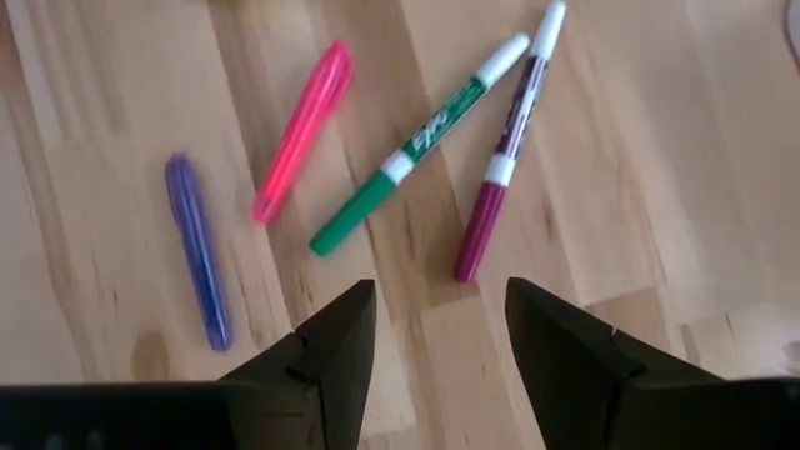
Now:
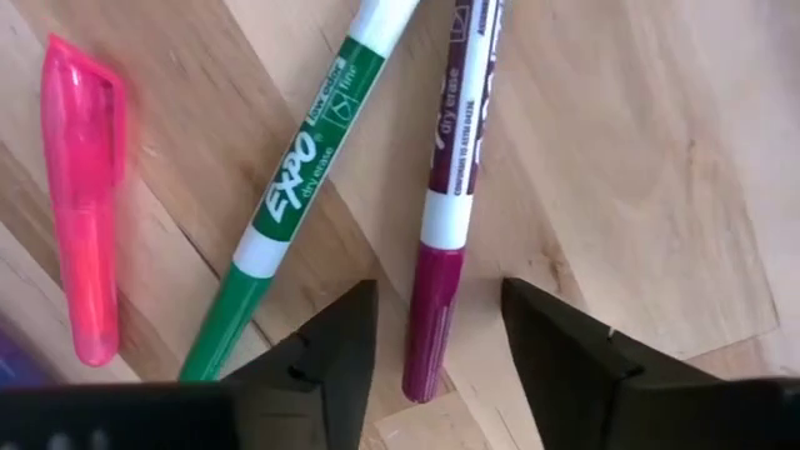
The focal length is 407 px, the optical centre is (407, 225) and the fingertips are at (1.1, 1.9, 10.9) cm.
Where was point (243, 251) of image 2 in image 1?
[390, 162]
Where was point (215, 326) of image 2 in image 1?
[347, 213]
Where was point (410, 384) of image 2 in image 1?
[459, 269]
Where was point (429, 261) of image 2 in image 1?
[487, 187]
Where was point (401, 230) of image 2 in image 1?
[471, 180]
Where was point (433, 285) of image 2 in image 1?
[487, 201]
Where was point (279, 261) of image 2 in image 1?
[404, 176]
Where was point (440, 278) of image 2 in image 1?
[493, 200]
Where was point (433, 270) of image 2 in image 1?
[488, 192]
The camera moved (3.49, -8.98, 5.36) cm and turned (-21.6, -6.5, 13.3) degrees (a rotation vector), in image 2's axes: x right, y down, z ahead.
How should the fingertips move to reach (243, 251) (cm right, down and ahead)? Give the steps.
Same point in image 1: (390, 162)
Lens distortion: small
Corrected for the turn = (390, 162) rotated by (21.6, 6.5, -13.3) degrees = (402, -11)
Parallax in y = -11 − 251 = -262 px
Pixels from centre = -11 − 225 = -236 px
Depth = (focal length × move down − pixels from centre × move ahead) / parallax = (407 × (-8.98) − (-236) × 5.36) / (-262) = (-3654.86 − (-1264.96)) / (-262) = -2389.9 / (-262) = 9.1 cm
Right of the camera = (x − centre x) × depth / focal length = (243 − 407) × 9.1 / 407 = -3.7 cm
Down from the camera = (y − centre y) × depth / focal length = (251 − 225) × 9.1 / 407 = 0.6 cm
Offset = (right, down, depth) − fingertips = (-3.7, 0.6, 9.1) − (1.1, 1.9, 10.9) = (-4.8, -1.3, -1.8) cm
Is that point where the fingertips would close? maybe
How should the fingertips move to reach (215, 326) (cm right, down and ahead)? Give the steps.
Same point in image 1: (347, 213)
Lens distortion: small
Corrected for the turn = (347, 213) rotated by (21.6, 6.5, -13.3) degrees = (371, 63)
Parallax in y = 63 − 326 = -263 px
Pixels from centre = 63 − 225 = -162 px
Depth = (focal length × move down − pixels from centre × move ahead) / parallax = (407 × (-8.98) − (-162) × 5.36) / (-263) = (-3654.86 − (-868.32)) / (-263) = -2786.54 / (-263) = 10.6 cm
Right of the camera = (x − centre x) × depth / focal length = (215 − 407) × 10.6 / 407 = -5.0 cm
Down from the camera = (y − centre y) × depth / focal length = (326 − 225) × 10.6 / 407 = 2.6 cm
Offset = (right, down, depth) − fingertips = (-5.0, 2.6, 10.6) − (1.1, 1.9, 10.9) = (-6.1, 0.7, -0.3) cm
Is that point where the fingertips would close? no
